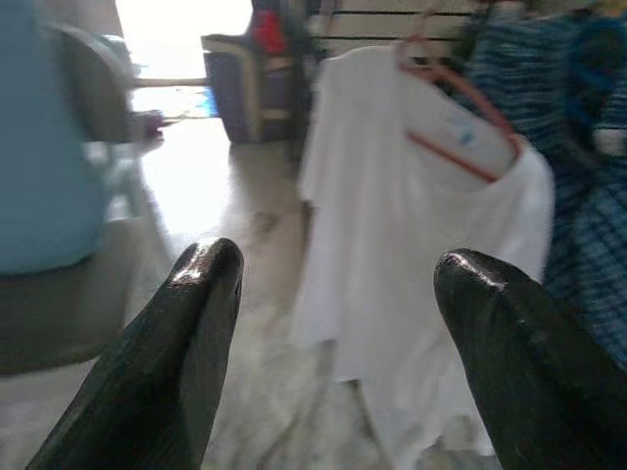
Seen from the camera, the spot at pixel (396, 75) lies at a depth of 47.5 cm.
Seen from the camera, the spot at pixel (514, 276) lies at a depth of 8.1 cm.
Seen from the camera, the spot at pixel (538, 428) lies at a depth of 6.3 cm.
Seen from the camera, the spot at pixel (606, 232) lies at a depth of 47.1 cm.
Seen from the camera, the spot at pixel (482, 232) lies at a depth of 40.2 cm.
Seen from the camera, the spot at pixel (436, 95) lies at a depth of 42.0 cm.
